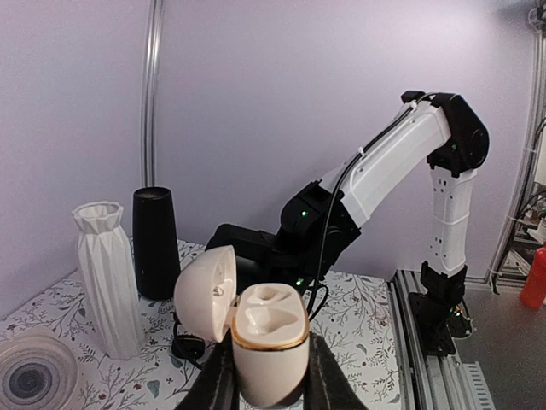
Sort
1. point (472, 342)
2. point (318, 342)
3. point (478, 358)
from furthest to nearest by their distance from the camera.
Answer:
1. point (472, 342)
2. point (478, 358)
3. point (318, 342)

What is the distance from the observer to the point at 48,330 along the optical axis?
35.4cm

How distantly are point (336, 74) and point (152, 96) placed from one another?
0.501 metres

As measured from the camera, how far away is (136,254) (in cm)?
50.5

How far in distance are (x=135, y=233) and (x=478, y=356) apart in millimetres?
687

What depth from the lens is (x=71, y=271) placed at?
1.833 feet

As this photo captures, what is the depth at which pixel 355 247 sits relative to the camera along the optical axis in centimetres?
73.1

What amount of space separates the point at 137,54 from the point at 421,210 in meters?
0.852

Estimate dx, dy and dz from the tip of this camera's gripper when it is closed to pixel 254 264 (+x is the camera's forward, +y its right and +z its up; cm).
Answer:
(20.3, -1.7, -1.3)

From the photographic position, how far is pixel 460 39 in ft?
1.689

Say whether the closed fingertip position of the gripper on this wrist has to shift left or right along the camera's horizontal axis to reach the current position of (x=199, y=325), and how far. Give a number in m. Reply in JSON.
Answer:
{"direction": "left", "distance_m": 0.022}

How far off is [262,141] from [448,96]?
0.476 metres

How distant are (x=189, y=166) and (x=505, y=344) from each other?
890 millimetres

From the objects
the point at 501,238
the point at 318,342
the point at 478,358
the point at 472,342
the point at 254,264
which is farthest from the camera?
the point at 501,238

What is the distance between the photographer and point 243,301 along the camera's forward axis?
8.7 cm

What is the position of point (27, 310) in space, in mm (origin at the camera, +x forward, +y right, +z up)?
(407, -479, -216)

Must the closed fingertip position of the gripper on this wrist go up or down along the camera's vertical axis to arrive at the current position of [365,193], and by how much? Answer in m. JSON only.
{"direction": "up", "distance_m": 0.060}

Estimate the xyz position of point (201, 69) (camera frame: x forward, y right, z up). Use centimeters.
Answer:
(69.6, -18.0, 34.4)

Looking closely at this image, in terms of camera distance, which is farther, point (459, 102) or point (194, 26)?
point (194, 26)

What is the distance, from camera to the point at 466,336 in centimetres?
45.2

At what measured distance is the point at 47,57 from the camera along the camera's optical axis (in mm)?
406

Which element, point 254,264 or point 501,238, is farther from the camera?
point 501,238

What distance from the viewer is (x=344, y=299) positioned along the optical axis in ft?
1.932

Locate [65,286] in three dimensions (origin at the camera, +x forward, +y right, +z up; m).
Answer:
(0.506, -0.446, -0.185)

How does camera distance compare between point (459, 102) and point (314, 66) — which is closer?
point (459, 102)

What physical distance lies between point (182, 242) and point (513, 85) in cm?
97.5

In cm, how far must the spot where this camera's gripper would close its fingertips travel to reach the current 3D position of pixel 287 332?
2.9
